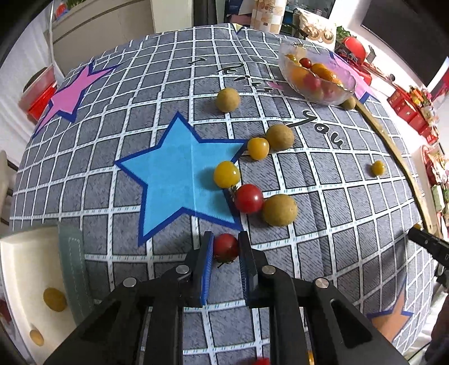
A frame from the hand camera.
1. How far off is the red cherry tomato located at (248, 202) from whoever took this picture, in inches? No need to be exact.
5 inches
